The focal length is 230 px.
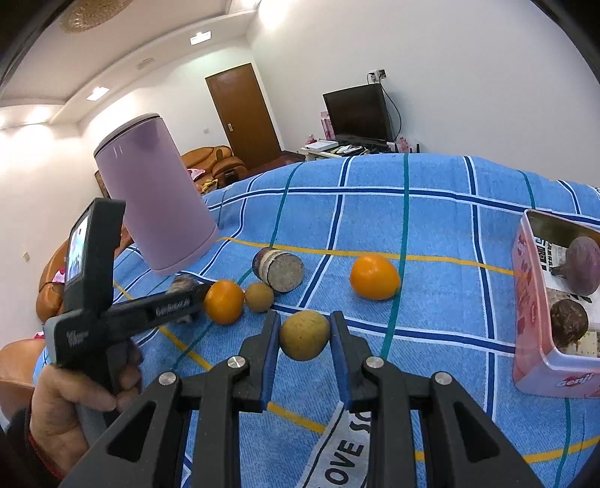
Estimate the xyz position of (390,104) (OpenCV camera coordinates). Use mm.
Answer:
(640, -1130, 1321)

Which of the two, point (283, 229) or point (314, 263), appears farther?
point (283, 229)

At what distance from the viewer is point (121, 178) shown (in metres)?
0.224

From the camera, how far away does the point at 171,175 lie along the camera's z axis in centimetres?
27.0

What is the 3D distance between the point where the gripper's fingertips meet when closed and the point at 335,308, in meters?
0.063

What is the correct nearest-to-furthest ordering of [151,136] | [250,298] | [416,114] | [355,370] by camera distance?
[355,370]
[250,298]
[151,136]
[416,114]

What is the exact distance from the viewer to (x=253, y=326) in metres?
0.194

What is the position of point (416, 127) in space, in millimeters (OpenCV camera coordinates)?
(775, -897, 1246)

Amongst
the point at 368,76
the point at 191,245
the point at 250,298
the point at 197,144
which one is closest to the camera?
the point at 250,298

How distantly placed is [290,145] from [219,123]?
55.04 inches

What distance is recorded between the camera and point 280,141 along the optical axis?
13.388 ft

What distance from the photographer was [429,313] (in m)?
0.152

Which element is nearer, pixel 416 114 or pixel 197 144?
pixel 416 114

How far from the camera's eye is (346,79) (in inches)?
61.73

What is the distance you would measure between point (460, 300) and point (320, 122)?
2809mm

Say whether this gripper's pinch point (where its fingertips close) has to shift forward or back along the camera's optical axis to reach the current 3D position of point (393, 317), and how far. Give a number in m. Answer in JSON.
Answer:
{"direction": "forward", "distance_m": 0.032}

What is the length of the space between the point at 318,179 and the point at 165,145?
0.224 metres

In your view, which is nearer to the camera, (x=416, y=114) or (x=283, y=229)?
(x=283, y=229)

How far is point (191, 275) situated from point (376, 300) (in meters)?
0.237

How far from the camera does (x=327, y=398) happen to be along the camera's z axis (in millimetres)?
127

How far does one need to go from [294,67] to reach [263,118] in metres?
1.744

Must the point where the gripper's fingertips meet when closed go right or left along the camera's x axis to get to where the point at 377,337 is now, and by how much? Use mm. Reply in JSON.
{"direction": "right", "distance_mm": 52}

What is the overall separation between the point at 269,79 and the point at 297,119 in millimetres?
1099

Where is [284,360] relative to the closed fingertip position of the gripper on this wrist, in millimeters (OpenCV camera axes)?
(-15, 38, 30)

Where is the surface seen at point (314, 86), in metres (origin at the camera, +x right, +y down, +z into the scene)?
(0.128, -1.951, 2.075)

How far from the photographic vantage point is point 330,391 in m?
0.131

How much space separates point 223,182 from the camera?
3.028m
